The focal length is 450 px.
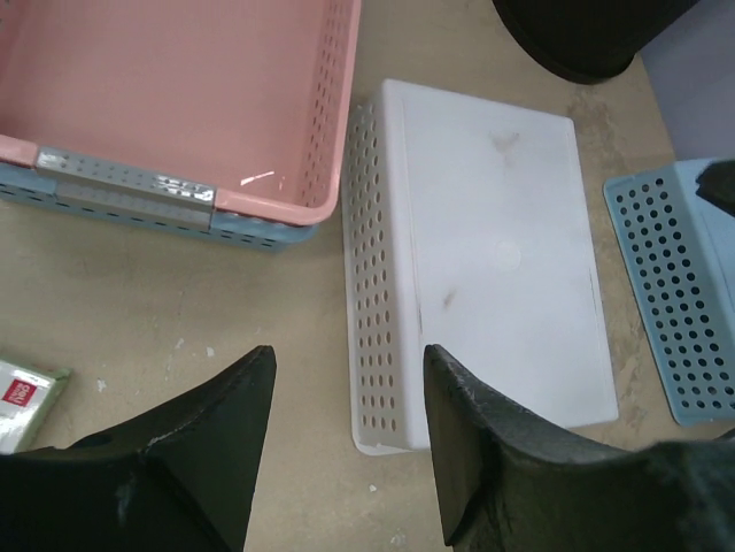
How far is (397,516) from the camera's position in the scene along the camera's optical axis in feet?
1.162

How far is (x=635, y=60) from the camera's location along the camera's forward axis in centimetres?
60.4

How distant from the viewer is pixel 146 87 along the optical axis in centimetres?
34.5

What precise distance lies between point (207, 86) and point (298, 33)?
0.342ft

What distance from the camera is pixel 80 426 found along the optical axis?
0.286 metres

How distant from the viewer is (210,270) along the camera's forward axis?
13.25 inches

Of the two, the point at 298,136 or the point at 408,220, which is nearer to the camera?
the point at 408,220

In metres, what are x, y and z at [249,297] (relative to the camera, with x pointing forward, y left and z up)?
(0.344, 0.095, -0.013)

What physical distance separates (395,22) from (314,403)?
381 mm

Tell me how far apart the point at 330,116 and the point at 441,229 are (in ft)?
0.358

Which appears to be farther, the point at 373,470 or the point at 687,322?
the point at 687,322

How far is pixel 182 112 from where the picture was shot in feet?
1.154

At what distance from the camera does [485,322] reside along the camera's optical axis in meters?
0.321

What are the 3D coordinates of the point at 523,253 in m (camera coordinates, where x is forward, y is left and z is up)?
(0.348, -0.117, 0.021)

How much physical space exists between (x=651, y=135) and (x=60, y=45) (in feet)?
2.138

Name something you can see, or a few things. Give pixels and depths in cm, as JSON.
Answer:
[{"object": "small box", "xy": [23, 397], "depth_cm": 24.9}, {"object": "white basket", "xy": [494, 254], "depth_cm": 33.6}, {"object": "table", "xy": [347, 358], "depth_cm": 36.4}]

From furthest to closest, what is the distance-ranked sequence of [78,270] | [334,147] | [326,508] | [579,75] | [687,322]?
[579,75] → [687,322] → [326,508] → [78,270] → [334,147]

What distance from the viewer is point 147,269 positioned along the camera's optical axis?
320 mm
